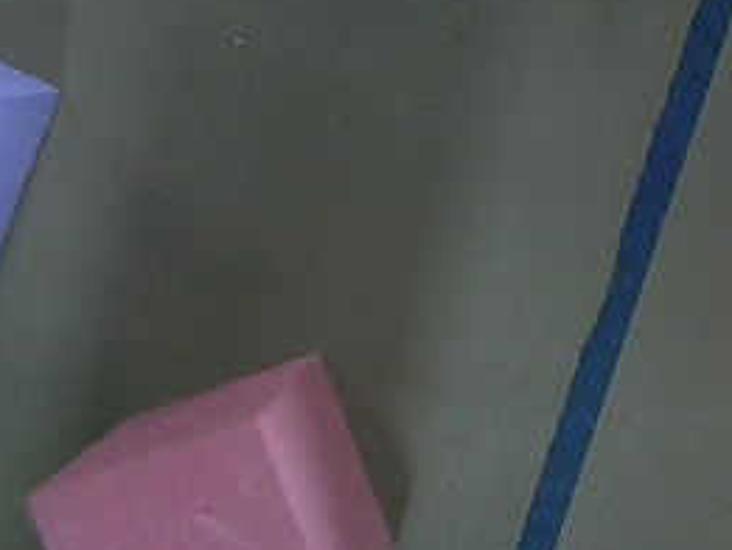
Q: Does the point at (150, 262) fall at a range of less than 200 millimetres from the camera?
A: no
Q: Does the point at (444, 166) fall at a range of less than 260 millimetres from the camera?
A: no
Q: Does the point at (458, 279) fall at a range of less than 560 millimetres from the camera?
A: yes
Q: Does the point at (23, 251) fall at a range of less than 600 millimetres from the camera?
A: yes
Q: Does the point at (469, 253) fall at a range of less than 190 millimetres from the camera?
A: no
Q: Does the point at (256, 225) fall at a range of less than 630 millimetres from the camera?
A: yes
